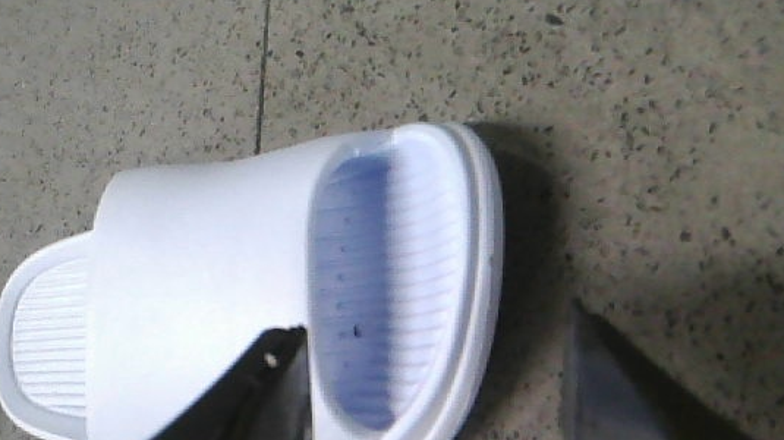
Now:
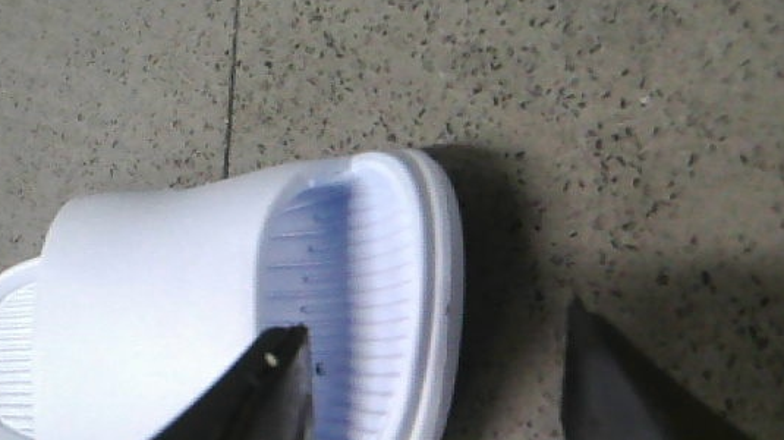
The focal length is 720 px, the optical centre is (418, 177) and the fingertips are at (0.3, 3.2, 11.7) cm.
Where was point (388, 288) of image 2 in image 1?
[429, 250]
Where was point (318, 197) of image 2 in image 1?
[359, 168]
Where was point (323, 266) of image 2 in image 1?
[359, 235]
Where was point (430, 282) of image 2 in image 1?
[473, 239]
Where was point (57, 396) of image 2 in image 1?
[109, 365]
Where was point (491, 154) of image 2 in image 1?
[521, 129]
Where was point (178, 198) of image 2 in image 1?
[226, 170]
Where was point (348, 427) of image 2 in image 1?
[387, 382]
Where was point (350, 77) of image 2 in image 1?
[382, 63]
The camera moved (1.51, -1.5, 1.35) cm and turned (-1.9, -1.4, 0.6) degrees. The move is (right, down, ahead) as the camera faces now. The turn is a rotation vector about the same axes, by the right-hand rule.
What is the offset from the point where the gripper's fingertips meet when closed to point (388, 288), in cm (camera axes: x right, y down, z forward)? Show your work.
In image 1: (429, 250)
Lens distortion: small
Corrected for the turn = (429, 250) rotated by (1.9, 1.4, -0.6) degrees = (447, 226)
Parallax in y = 226 - 288 = -62 px
Pixels from centre = 226 - 177 = 49 px
Depth = (focal length · move down - pixels from centre · move ahead) / parallax = (720 · (-1.5) - 49 · 1.35) / (-62) = (-1080 - 66.15) / (-62) = -1146.15 / (-62) = 18.5 cm
Right of the camera = (x - centre x) · depth / focal length = (388 - 418) · 18.5 / 720 = -0.8 cm
Down from the camera = (y - centre y) · depth / focal length = (288 - 177) · 18.5 / 720 = 2.9 cm
From the fingertips = (right, down, depth) - fingertips = (-0.8, 2.9, 18.5) - (0.3, 3.2, 11.7) = (-1.1, -0.3, 6.8) cm
Between the fingers? no
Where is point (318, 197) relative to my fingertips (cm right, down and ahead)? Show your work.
In image 1: (359, 168)
Lens distortion: small
Corrected for the turn = (359, 168) rotated by (1.9, 1.4, -0.6) degrees = (376, 145)
Parallax in x = 376 - 318 = 58 px
Pixels from centre = 376 - 418 = -42 px
Depth = (focal length · move right - pixels from centre · move ahead) / parallax = (720 · 1.51 - (-42) · 1.35) / 58 = (1087.2 - (-56.7)) / 58 = 1143.9 / 58 = 19.7 cm
Right of the camera = (x - centre x) · depth / focal length = (318 - 418) · 19.7 / 720 = -2.7 cm
Down from the camera = (y - centre y) · depth / focal length = (197 - 177) · 19.7 / 720 = 0.5 cm
From the fingertips = (right, down, depth) - fingertips = (-2.7, 0.5, 19.7) - (0.3, 3.2, 11.7) = (-3.0, -2.7, 8.0) cm
Between the fingers? no
